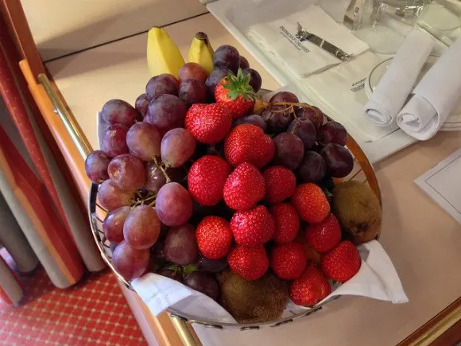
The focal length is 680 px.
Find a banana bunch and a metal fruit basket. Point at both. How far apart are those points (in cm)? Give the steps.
Banana bunch: at (172, 54), depth ≈ 74.5 cm
Metal fruit basket: at (100, 215), depth ≈ 67.5 cm
Offset across the image ≈ 18.3 cm
Depth offset = 74.5 − 67.5 = 7.0 cm
Distance = √(offset across the image² + depth offset²) = √(18.3² + 7.0²) = 19.6 cm
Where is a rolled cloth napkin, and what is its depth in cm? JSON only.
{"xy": [399, 79], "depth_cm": 79.8}
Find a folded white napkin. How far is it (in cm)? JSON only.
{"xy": [207, 309], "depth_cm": 58.2}
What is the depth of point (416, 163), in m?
0.774
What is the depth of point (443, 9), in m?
0.942
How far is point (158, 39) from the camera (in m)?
0.737
